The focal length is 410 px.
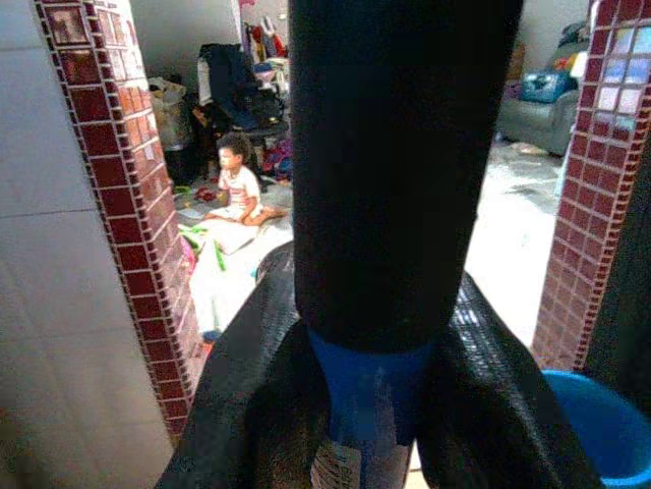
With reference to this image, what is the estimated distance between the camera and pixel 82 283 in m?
0.70

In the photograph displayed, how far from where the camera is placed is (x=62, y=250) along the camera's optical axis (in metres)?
0.67

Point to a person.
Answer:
(243, 188)

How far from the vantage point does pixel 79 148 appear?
0.61m

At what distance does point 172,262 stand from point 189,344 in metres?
0.18

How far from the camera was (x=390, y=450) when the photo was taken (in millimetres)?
71

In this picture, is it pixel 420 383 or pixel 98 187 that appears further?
pixel 98 187

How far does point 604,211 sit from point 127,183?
0.84 meters

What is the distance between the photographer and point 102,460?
868mm

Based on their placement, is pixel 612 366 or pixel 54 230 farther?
pixel 612 366

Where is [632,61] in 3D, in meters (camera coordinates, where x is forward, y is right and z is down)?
(0.693, 0.509, -0.295)

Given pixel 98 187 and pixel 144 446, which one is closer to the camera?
pixel 98 187

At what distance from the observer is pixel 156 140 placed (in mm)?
740

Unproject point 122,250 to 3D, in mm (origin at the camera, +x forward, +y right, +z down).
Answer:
(675, -336, 19)

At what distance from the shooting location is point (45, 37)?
0.55 meters

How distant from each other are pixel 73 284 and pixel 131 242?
0.14 m

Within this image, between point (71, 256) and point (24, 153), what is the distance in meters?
0.17

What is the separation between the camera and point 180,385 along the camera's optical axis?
791 millimetres
